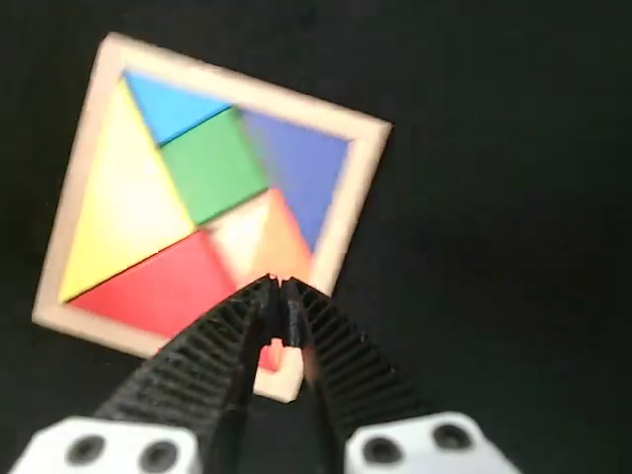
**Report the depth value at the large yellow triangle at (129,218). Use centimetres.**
18.8 centimetres, roughly.

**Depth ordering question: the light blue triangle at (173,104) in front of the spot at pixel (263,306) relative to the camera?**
No

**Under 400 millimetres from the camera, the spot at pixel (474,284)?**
Yes

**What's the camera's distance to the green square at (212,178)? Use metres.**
Looks like 0.184 metres.

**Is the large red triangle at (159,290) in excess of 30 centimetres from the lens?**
No

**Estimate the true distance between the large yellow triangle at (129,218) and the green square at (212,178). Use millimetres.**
Best guess: 39 millimetres.

